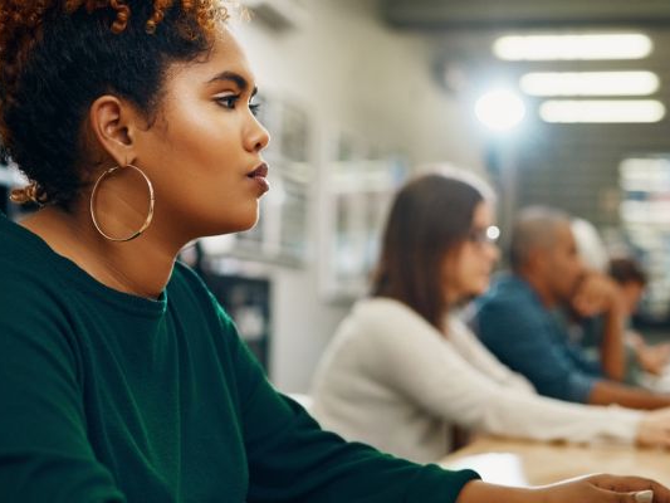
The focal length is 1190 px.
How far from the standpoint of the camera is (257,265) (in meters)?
5.39

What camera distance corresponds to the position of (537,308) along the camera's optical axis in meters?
3.32

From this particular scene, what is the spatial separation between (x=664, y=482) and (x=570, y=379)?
1506mm

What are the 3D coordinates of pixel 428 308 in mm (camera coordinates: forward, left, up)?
(2468, -194, -119)

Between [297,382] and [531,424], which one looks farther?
[297,382]

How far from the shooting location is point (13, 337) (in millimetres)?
840

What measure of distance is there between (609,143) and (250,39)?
660 centimetres

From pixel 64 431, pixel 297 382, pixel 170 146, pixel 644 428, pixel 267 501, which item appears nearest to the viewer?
pixel 64 431

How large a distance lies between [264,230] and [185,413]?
4.30m

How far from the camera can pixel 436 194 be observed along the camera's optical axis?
8.33 ft

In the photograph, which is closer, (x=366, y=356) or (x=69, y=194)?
(x=69, y=194)

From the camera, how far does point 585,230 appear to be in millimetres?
6016

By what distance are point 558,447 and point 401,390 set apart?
15.1 inches

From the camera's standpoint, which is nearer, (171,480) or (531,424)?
(171,480)

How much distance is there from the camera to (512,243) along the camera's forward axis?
3.64 metres

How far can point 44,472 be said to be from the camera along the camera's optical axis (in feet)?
2.56

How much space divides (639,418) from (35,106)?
1340 mm

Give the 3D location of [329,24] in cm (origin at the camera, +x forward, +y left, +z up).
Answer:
(646, 3, 123)

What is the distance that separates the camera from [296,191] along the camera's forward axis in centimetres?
590

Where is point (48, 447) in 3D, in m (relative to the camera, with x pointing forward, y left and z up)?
(0.80, 0.19, -0.13)

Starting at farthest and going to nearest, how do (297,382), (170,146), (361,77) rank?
(361,77), (297,382), (170,146)

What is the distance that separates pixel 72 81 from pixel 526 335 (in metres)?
2.30

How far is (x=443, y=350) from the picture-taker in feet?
7.45
